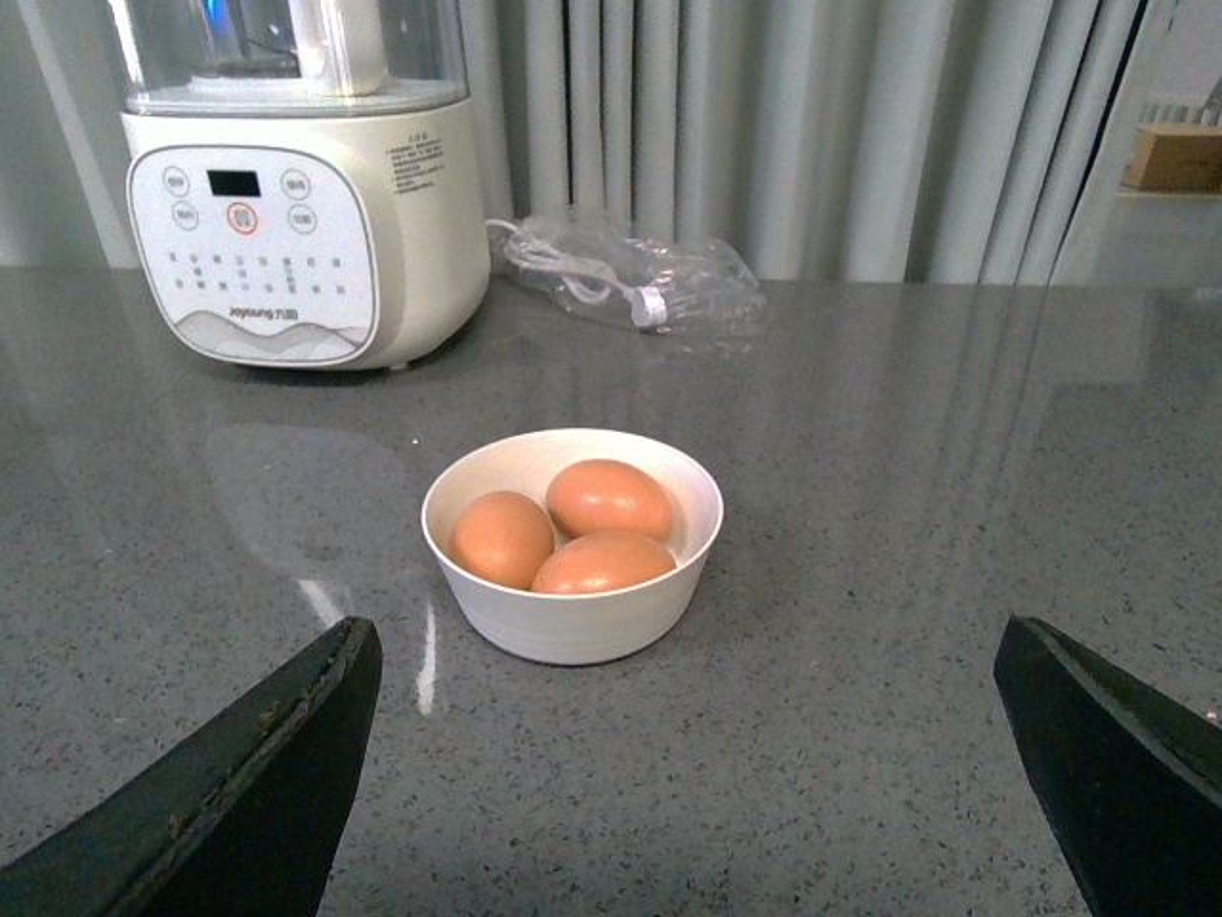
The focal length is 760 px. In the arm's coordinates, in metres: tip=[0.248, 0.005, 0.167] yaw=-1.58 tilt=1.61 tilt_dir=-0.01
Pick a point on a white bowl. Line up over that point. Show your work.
White bowl: pixel (575, 621)
Going straight down, the gripper lands: below the image
Error right in the image ~ -0.023 m
Error up in the image ~ 0.128 m
Image right, in the arm's axes = (cos(yaw), sin(yaw)) = (cos(-1.58), sin(-1.58)) = (-0.009, -1.000)
Image up, in the arm's axes = (-sin(yaw), cos(yaw)) = (1.000, -0.009)
Move = error right * image right + error up * image up = -0.023 * (-0.009, -1.000) + 0.128 * (1.000, -0.009) = (0.128, 0.022) m
New position = tip + move = (0.248, 0.005) + (0.128, 0.022) = (0.376, 0.027) m
Length of the move = sqrt(0.128**2 + 0.022**2) = 0.130 m
Lined up before moving (within 0.02 m)? 0.130 >= 0.02, so no
